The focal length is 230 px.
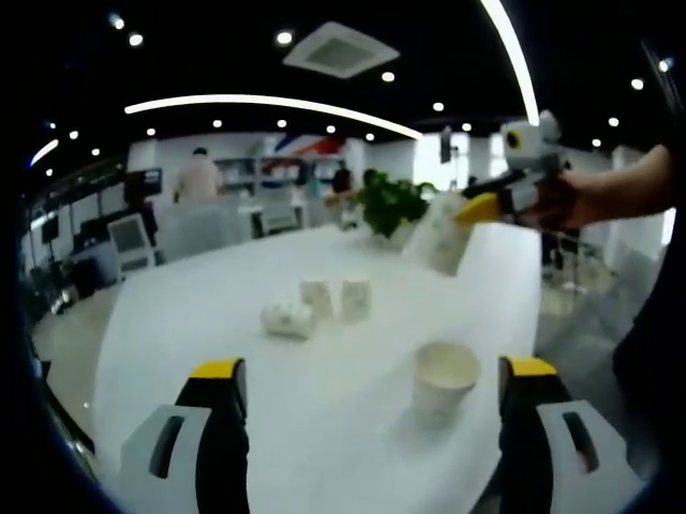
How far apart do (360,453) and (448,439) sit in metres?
0.102

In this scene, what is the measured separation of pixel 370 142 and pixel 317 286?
22.748ft

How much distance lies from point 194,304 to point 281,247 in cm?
52.8

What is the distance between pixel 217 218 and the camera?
931mm

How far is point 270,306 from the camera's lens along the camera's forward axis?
1.224 ft

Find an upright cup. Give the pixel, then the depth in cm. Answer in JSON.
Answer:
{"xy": [445, 377], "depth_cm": 18.9}

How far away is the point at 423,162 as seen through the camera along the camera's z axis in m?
5.355

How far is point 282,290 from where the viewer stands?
56.0 cm

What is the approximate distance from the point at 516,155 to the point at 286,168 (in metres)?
5.602

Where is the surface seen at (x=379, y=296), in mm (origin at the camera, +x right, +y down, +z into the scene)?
(31, 78, 545)

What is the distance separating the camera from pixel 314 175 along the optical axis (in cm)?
392.7

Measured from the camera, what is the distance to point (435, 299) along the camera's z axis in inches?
20.78

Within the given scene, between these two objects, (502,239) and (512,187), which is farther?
(502,239)

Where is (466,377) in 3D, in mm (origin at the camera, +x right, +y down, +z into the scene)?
(97, 110, 187)

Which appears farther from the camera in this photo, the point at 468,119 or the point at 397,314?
the point at 468,119

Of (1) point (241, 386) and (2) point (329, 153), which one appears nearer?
(1) point (241, 386)

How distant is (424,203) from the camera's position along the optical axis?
817 mm

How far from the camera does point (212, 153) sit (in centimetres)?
363.4
